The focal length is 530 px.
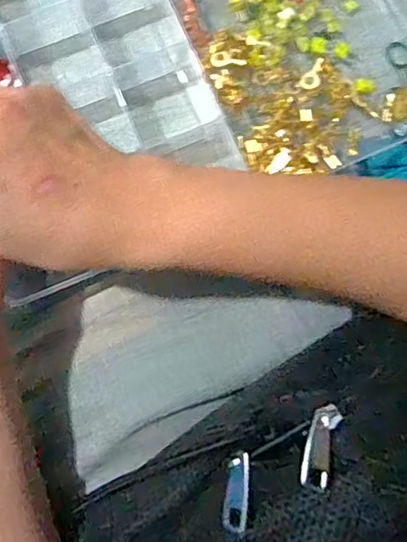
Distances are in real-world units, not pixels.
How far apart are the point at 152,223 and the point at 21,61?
198 mm

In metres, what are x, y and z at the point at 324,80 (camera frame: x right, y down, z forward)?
(0.084, -0.133, 0.365)

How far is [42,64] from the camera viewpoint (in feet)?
1.149

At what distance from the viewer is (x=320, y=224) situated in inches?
10.79

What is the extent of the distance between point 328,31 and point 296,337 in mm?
211

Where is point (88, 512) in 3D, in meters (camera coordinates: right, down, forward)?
(-0.071, 0.135, 0.356)

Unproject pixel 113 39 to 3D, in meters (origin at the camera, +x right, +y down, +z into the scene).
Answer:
(-0.064, -0.169, 0.360)

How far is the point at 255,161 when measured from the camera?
1.136 feet

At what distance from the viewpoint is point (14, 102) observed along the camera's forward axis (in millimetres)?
204

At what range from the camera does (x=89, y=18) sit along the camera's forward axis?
0.357 meters

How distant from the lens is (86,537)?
35.4cm

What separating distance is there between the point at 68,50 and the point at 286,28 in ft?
0.516

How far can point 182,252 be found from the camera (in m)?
0.240

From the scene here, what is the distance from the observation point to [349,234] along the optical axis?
0.284m

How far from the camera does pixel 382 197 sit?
0.952 feet

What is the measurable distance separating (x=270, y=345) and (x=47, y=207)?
194 mm
